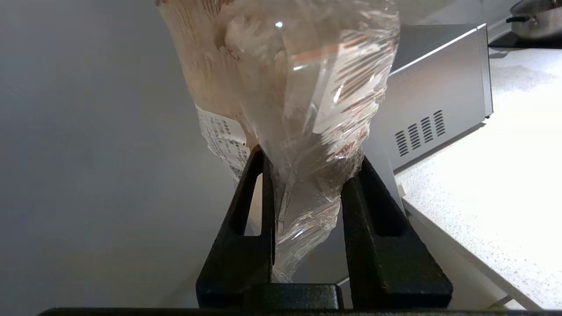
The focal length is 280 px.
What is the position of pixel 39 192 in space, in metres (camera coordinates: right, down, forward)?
(-0.367, 0.055, 0.433)

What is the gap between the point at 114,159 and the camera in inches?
17.37

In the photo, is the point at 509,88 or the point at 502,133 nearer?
the point at 502,133

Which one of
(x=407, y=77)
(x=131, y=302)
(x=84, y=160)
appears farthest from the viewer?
(x=407, y=77)

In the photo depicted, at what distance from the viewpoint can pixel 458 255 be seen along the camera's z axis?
0.584m

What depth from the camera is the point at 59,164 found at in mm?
419

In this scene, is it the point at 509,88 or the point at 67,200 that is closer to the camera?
the point at 67,200

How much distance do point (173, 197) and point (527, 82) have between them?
1.183 metres

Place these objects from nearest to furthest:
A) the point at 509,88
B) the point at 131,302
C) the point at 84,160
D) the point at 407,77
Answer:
the point at 84,160
the point at 131,302
the point at 407,77
the point at 509,88

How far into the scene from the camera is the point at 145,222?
0.493 m

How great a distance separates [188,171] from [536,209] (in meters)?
0.695

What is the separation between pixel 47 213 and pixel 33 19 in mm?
313

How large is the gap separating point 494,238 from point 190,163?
608 mm

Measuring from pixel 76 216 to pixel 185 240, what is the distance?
0.580 feet

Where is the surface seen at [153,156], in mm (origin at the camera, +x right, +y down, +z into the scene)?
(-204, 1, 454)

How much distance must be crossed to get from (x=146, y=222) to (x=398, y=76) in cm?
61.1

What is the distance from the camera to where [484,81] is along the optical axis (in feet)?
2.433

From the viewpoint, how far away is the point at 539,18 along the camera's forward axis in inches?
38.53

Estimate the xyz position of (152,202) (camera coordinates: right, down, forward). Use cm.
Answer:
(-21.8, 7.8, 48.2)

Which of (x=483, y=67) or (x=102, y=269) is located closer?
(x=102, y=269)

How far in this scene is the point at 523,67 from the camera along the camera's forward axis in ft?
3.477

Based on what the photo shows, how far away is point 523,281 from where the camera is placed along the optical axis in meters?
0.490

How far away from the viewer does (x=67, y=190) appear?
44.1 centimetres
